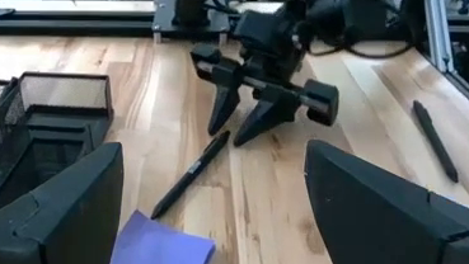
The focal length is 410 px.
Suppose the purple notepad gets nudged to the right in the picture; would it end up more centred?
Answer: yes
If one arm comes in from the left edge of the photo and another from the right, which arm is farther from the purple notepad, right or left?
Answer: right
